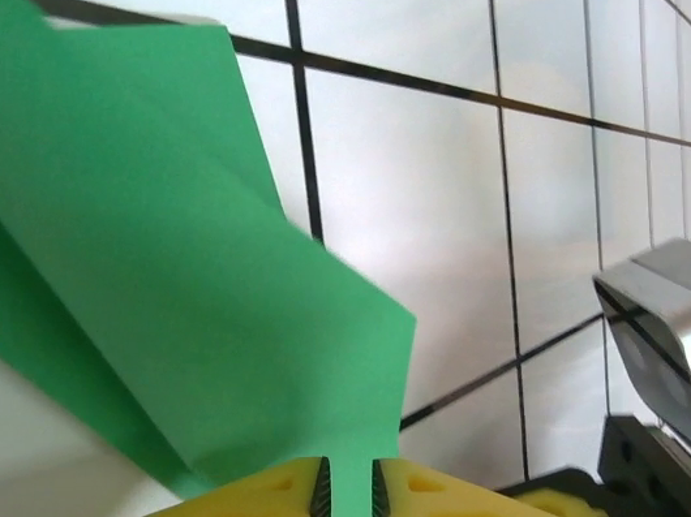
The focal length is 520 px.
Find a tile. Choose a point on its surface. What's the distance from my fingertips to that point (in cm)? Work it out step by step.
Where the fingertips would meet: pixel (352, 481), depth: about 9.4 cm
Tile: pixel (408, 159), depth: about 15.3 cm
Ahead = object depth - fingertip depth = 15.3 - 9.4 = 5.9 cm
Right of the fingertips: about 1.8 cm
Down from the fingertips: about -7.4 cm
Total distance = sqrt(ahead^2 + right^2 + down^2) = sqrt(5.9^2 + 1.8^2 + (-7.4)^2) = 9.6 cm
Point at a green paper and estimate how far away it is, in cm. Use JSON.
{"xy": [258, 352], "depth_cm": 11.2}
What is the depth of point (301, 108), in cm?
12.3
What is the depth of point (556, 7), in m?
0.230
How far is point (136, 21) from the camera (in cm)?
9.5
